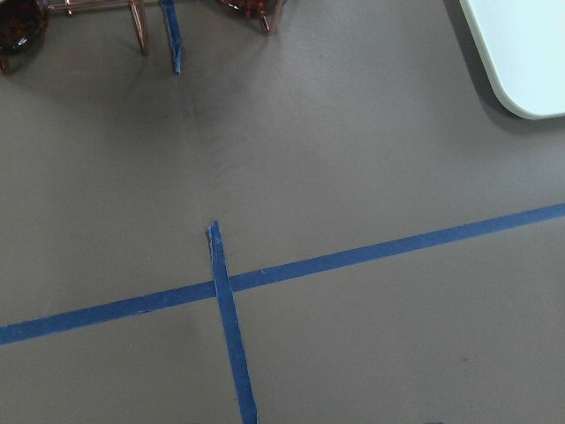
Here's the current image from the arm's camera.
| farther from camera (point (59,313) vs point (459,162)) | point (459,162) |
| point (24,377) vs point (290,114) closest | point (24,377) |
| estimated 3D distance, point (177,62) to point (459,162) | 8.6 inches |
